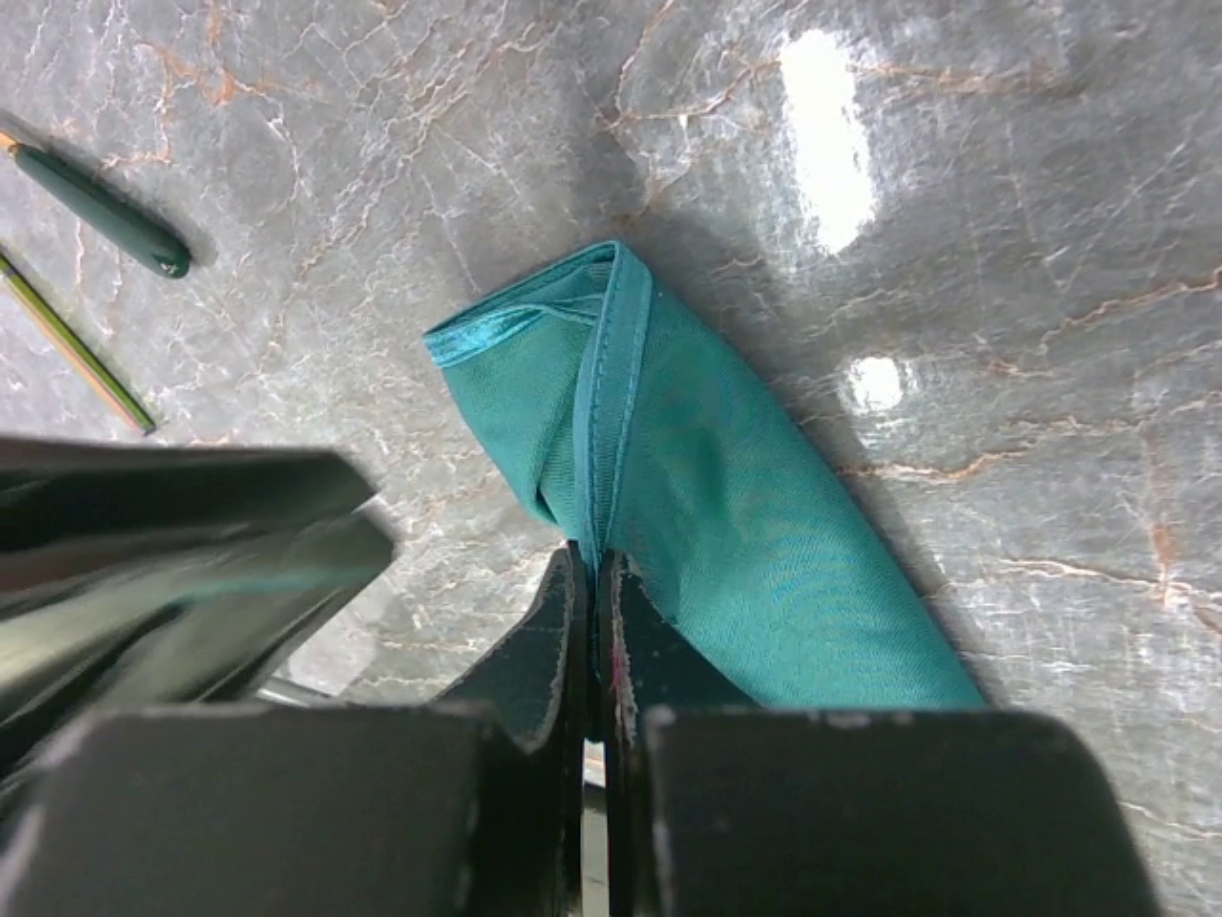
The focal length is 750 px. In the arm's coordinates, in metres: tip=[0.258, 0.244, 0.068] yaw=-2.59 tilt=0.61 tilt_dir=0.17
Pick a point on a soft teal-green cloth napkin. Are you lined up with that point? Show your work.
Soft teal-green cloth napkin: at (631, 428)
Spot straight below the gripper: (685, 467)
Gap right in the picture ≈ -0.006 m
Gap up in the picture ≈ 0.017 m
Picture right, in the arm's axes = (cos(yaw), sin(yaw)) = (cos(-2.59), sin(-2.59)) = (-0.852, -0.524)
Picture up, in the arm's axes = (-sin(yaw), cos(yaw)) = (0.524, -0.852)
Move = gap right × picture right + gap up × picture up = -0.006 × (-0.852, -0.524) + 0.017 × (0.524, -0.852) = (0.014, -0.011) m
Goal = tip + move = (0.258, 0.244) + (0.014, -0.011) = (0.272, 0.233) m
Length of the move = √(0.014² + (-0.011)²) = 0.018 m
Lined up (within 0.02 m)? 0.018 < 0.02, so yes
